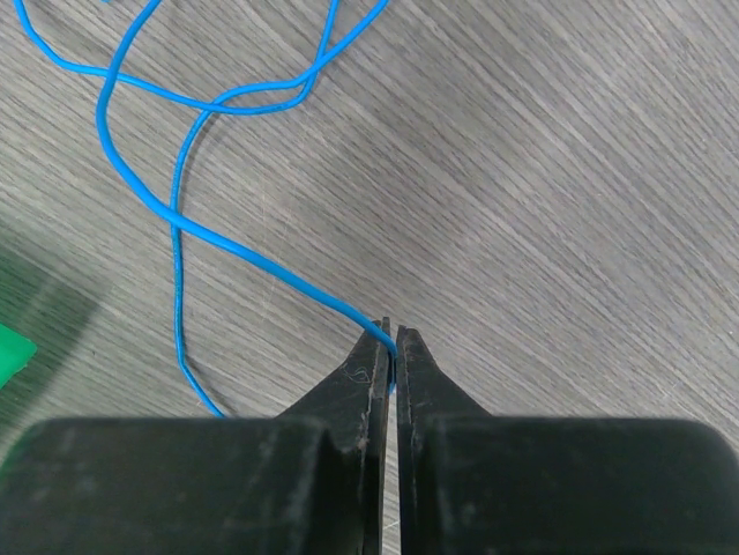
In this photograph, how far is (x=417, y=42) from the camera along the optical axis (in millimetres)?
150

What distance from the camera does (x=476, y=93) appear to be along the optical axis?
156mm

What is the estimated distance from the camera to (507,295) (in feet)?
0.58

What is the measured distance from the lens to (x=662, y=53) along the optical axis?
160mm

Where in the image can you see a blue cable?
(179, 220)

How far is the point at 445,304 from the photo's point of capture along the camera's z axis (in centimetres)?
17.5

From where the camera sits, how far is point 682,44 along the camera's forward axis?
0.16 m

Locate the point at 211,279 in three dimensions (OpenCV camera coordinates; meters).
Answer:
(-0.050, 0.001, 0.162)

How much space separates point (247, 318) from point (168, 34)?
86mm

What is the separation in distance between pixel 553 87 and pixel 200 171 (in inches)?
4.52

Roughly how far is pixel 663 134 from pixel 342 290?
0.12m

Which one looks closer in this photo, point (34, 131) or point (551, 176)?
point (34, 131)

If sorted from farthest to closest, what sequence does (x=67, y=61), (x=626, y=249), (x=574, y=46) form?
1. (x=626, y=249)
2. (x=574, y=46)
3. (x=67, y=61)

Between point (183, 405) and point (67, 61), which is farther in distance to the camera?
point (183, 405)

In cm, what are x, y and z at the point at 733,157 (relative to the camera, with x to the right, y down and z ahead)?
(13.4, -4.4, 17.3)

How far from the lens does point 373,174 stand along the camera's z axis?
0.16 metres

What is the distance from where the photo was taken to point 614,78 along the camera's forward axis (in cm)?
16.0

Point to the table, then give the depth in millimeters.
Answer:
(662, 174), 171 millimeters

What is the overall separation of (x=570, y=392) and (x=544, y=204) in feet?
0.25
